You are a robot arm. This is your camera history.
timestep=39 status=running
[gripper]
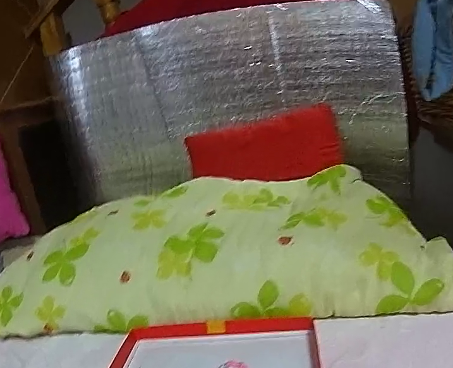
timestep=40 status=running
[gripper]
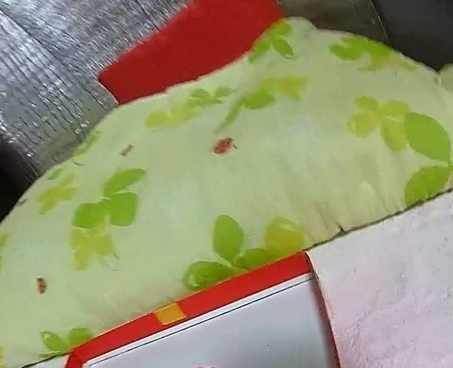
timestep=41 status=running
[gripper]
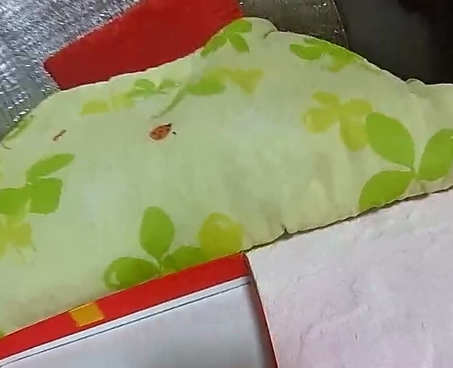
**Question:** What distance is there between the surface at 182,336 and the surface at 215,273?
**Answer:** 5.2cm

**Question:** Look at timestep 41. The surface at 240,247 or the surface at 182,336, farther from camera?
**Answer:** the surface at 240,247

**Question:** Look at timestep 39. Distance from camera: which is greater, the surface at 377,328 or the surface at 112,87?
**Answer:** the surface at 112,87

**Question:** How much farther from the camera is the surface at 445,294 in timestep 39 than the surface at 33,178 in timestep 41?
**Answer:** 14.2cm

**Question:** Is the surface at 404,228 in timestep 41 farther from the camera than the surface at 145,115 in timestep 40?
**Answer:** nope

